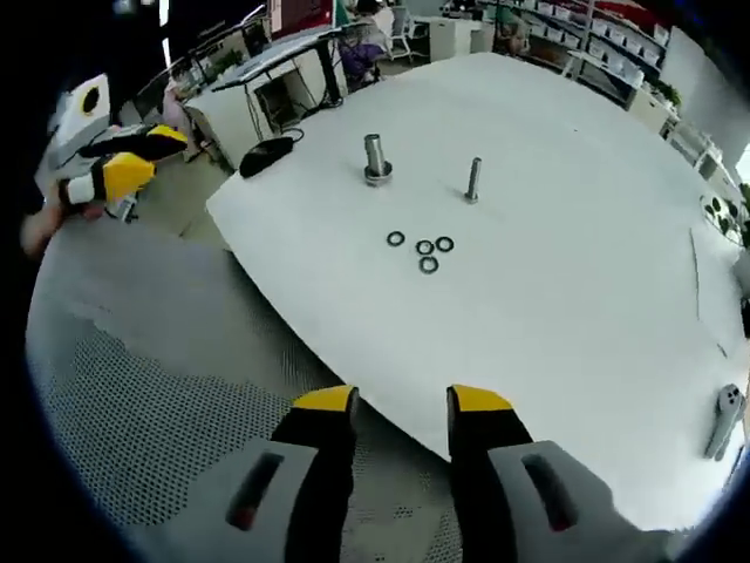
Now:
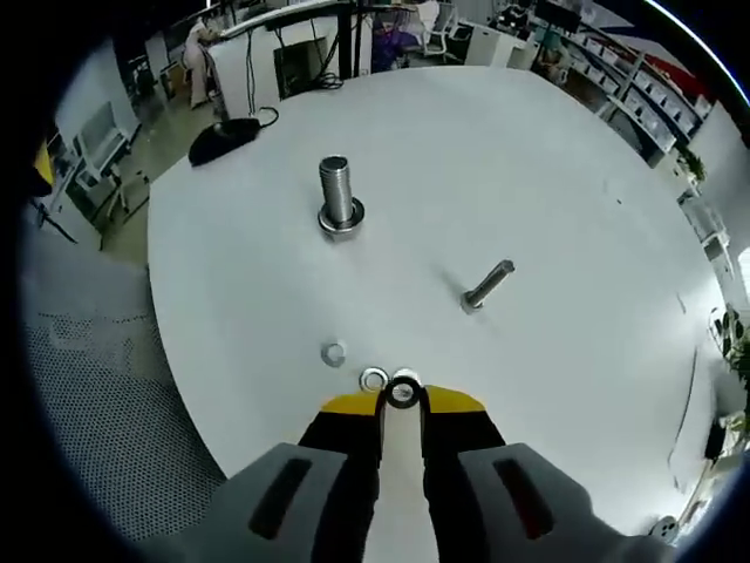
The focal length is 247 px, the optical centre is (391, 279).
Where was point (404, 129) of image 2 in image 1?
[399, 120]
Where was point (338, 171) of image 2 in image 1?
[375, 141]
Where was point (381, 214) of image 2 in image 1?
[401, 168]
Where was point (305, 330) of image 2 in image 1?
[373, 233]
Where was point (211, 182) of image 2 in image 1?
[269, 182]
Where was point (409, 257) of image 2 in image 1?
[425, 184]
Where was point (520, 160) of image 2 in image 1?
[484, 120]
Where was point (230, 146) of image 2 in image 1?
[272, 159]
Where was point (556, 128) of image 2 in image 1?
[510, 91]
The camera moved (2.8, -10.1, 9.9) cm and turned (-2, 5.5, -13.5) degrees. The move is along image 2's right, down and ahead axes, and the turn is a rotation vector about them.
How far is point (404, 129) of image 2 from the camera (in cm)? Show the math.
Same point in image 1: (399, 120)
Lens distortion: too large to triangulate
Depth ≈ 26.4 cm
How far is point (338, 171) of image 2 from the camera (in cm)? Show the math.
Same point in image 1: (375, 141)
Lens distortion: too large to triangulate
Depth ≈ 13.5 cm
